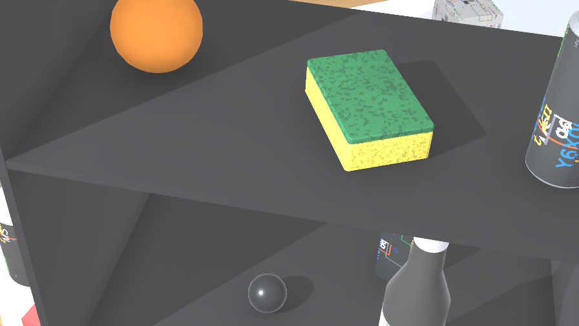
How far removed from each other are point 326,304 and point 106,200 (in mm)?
269

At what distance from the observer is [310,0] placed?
8.759 feet

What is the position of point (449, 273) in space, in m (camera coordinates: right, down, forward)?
(0.189, 0.130, 0.926)

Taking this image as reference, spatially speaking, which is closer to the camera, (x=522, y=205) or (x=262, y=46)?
(x=522, y=205)

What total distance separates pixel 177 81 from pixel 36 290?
0.744 ft

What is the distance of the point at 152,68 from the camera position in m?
0.671

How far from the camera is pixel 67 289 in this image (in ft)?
2.542

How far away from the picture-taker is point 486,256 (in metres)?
0.948

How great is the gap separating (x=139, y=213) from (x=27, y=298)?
169 millimetres

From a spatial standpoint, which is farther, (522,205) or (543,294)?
(543,294)

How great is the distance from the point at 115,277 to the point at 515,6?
0.895 meters

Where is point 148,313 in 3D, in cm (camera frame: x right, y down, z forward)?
(-15.5, 16.5, 86.5)

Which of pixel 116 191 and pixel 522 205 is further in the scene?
pixel 116 191

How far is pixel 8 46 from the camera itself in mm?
580

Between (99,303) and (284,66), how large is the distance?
1.169ft

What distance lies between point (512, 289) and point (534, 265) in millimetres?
51

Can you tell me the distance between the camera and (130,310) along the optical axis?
34.10 inches

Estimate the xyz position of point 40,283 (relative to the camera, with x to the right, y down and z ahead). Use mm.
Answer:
(-224, 108, 707)

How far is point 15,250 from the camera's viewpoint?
0.849 metres

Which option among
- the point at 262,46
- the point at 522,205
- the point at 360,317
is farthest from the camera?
the point at 360,317

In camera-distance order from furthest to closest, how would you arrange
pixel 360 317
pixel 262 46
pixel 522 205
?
pixel 360 317
pixel 262 46
pixel 522 205

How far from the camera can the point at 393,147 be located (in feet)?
1.982

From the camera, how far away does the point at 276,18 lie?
0.774 m
